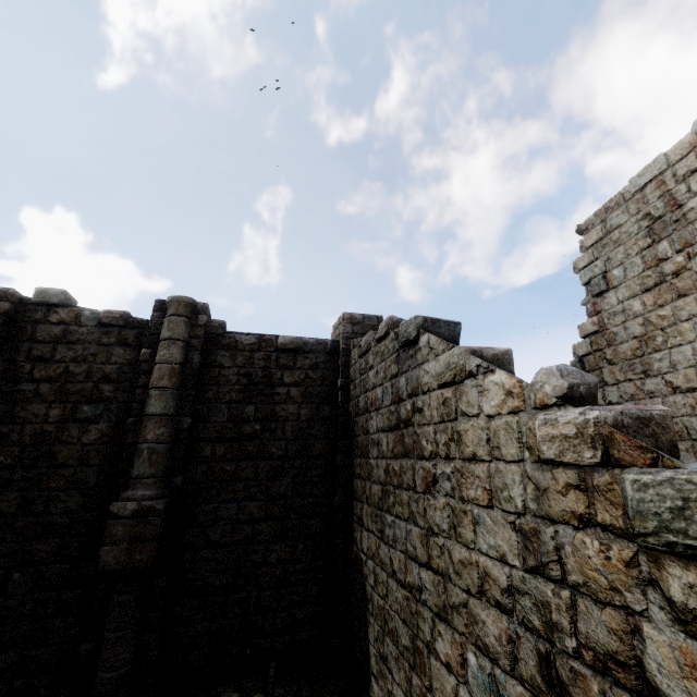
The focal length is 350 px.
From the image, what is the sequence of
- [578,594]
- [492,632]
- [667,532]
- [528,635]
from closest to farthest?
1. [667,532]
2. [578,594]
3. [528,635]
4. [492,632]

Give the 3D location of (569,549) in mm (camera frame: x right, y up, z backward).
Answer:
(1774, -1616, -2803)

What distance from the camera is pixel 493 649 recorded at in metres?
3.46

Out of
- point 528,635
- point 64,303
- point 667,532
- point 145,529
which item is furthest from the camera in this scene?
point 64,303

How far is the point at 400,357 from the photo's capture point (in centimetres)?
634

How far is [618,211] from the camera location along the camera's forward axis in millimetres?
7750

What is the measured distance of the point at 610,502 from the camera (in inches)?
99.7

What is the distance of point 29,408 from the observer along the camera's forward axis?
7.84 m

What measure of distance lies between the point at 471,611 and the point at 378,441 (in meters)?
3.41

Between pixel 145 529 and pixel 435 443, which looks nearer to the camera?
pixel 435 443

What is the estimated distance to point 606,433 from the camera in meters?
2.61

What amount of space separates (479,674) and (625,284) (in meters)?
7.69

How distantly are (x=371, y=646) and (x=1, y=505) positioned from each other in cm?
800

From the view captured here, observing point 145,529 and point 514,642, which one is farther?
point 145,529

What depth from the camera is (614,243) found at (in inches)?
307

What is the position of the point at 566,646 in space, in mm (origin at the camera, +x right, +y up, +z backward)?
(1717, -2342, -2740)

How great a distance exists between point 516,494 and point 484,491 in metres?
0.50

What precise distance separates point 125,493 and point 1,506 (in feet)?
8.30

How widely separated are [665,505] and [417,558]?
3.68m

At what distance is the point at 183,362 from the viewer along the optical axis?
340 inches

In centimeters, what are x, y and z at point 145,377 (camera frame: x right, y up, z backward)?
(-489, -70, -840)

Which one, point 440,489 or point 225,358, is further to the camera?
point 225,358

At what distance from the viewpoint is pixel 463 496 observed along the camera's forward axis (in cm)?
416
